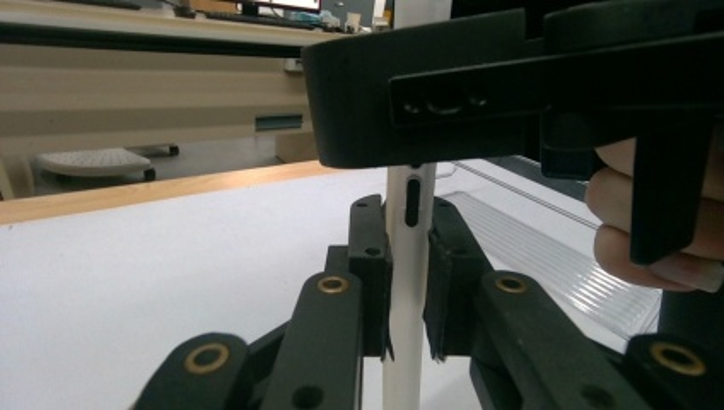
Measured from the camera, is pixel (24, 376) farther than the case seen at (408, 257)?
Yes.

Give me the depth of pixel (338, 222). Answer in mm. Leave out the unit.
385

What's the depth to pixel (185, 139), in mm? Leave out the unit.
1378

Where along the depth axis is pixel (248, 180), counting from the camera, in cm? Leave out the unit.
49.9

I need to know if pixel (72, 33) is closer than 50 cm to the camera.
No.

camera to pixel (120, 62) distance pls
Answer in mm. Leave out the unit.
1155

